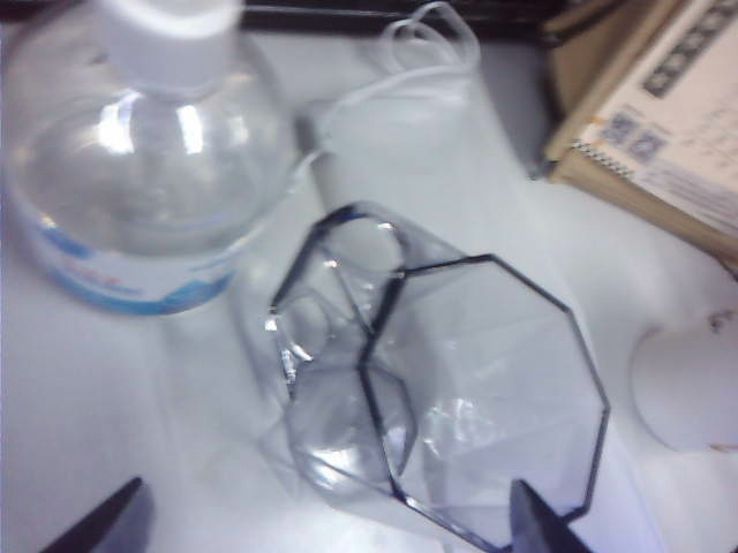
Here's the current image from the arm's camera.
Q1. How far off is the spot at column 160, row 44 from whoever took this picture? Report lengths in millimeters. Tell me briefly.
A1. 113 millimetres or so.

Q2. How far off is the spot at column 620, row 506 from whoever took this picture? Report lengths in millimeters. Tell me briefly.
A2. 273 millimetres or so.

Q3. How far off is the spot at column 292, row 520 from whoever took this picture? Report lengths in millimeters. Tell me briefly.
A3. 206 millimetres or so.

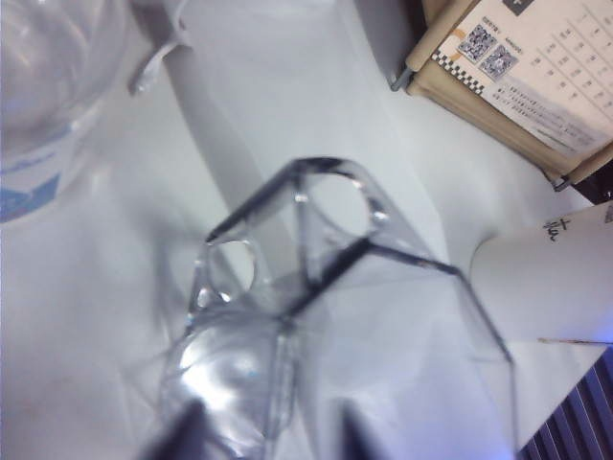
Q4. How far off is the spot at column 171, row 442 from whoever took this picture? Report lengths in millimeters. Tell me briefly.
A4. 80 millimetres or so.

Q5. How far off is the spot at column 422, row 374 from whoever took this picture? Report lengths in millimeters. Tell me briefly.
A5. 240 millimetres or so.

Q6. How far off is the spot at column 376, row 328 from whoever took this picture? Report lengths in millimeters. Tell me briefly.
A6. 232 millimetres or so.

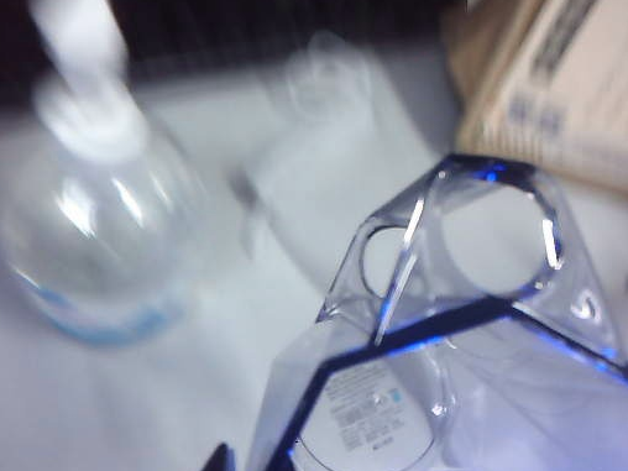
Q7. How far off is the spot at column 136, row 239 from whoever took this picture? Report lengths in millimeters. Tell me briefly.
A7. 220 millimetres or so.

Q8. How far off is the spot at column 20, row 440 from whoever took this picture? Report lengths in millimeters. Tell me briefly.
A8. 253 millimetres or so.

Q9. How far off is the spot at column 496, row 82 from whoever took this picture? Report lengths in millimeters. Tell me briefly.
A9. 344 millimetres or so.

